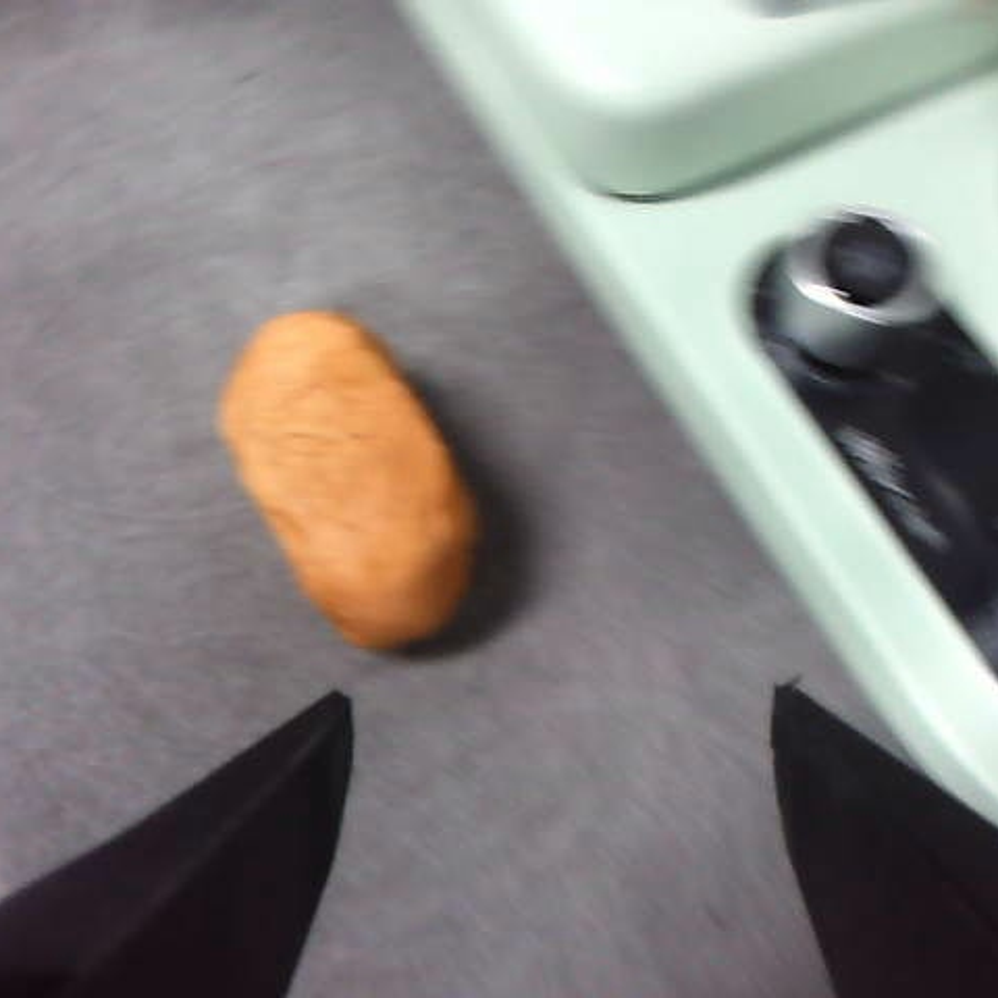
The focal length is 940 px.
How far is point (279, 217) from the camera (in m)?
0.316
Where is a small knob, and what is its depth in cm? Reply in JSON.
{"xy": [849, 281], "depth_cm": 21.5}
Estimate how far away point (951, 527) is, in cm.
21.0
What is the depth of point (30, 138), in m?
0.329
